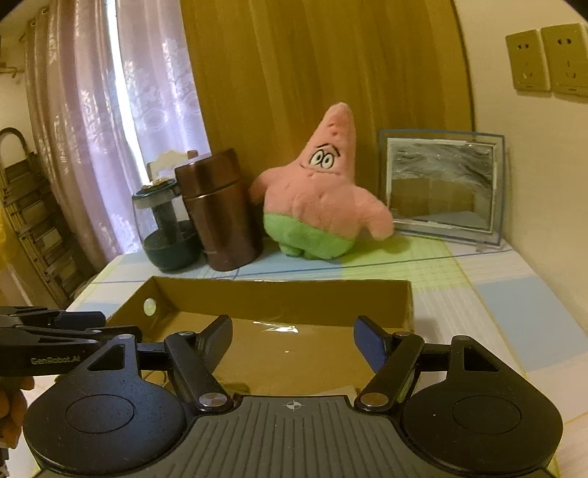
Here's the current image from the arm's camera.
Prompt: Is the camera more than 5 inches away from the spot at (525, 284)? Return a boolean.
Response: True

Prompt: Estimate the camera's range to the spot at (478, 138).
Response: 12.7 inches.

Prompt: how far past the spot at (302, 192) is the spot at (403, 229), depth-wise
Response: 2.6 inches.

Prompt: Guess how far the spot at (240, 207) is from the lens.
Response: 17.1 inches.

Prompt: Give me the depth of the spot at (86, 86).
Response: 41.7 inches.

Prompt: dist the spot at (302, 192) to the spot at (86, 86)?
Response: 67.1 inches.

